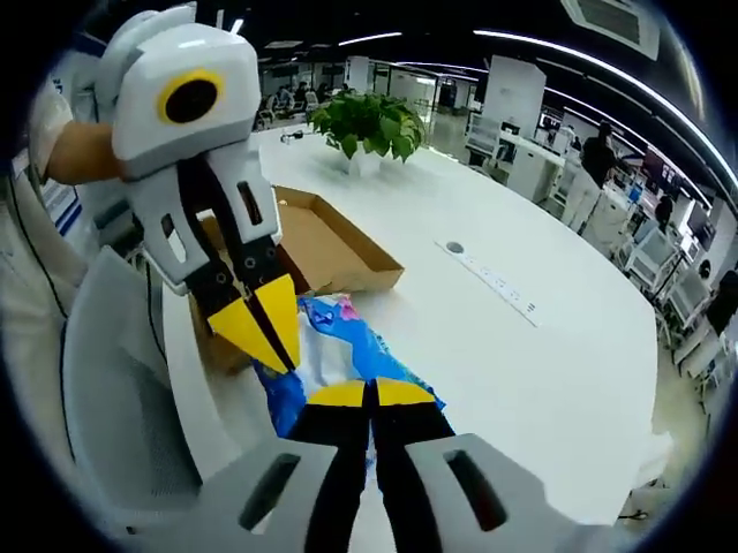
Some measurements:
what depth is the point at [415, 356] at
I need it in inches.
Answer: The point at [415, 356] sits about 12.7 in away.
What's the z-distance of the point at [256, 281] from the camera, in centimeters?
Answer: It's about 11.1 cm away.
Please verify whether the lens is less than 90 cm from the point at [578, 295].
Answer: Yep.
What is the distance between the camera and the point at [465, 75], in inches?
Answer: Close to 159.3 in.
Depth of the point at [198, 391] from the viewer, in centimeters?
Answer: 24.5 cm, roughly.
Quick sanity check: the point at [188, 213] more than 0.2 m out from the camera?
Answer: Nope.
